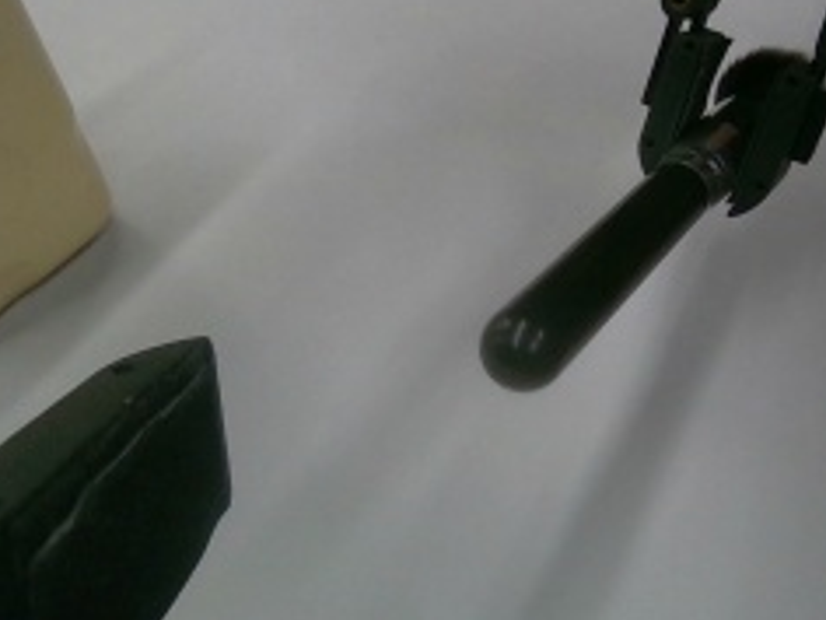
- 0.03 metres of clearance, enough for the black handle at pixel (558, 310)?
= Yep
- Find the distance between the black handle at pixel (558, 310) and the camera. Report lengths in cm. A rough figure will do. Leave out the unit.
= 14
